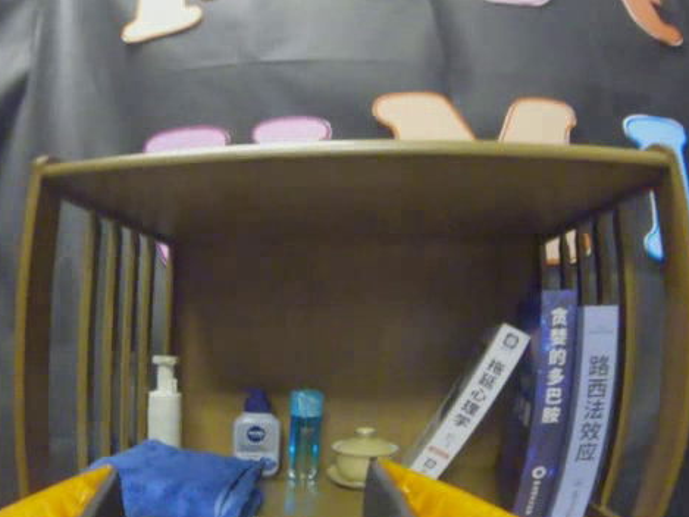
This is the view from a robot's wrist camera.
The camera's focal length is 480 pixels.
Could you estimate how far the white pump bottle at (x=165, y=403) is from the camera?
0.540 m
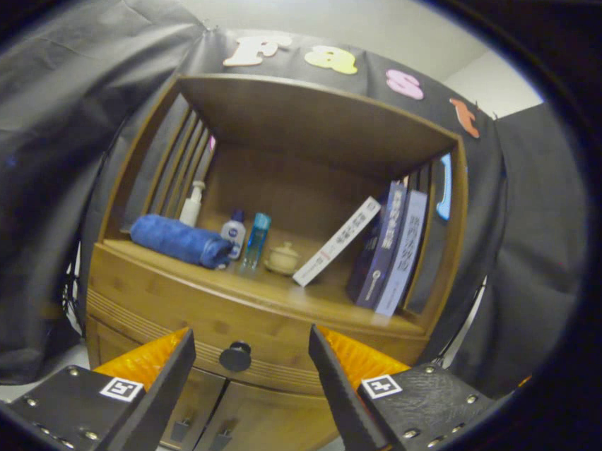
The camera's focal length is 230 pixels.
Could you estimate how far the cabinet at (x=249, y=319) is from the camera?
0.257 m
